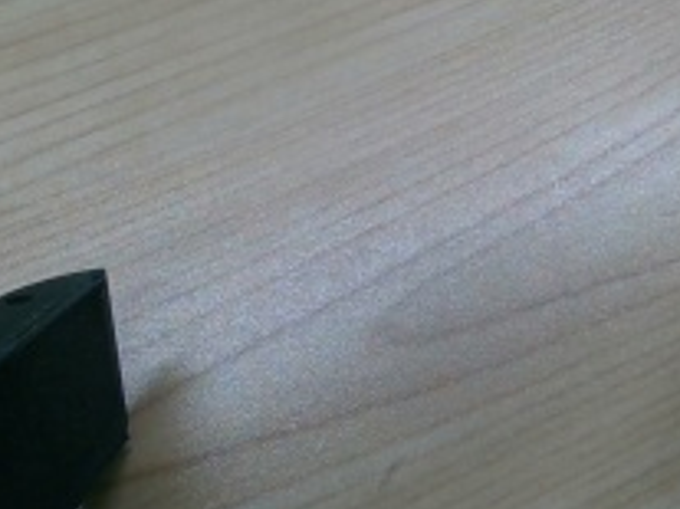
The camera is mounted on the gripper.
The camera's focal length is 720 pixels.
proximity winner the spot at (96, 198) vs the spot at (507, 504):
The spot at (507, 504)
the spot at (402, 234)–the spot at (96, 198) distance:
5 centimeters
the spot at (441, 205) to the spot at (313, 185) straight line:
2 centimeters
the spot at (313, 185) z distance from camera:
11 centimeters
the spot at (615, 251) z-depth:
10 centimeters
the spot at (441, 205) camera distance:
11 centimeters
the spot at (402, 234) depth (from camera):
11 centimeters
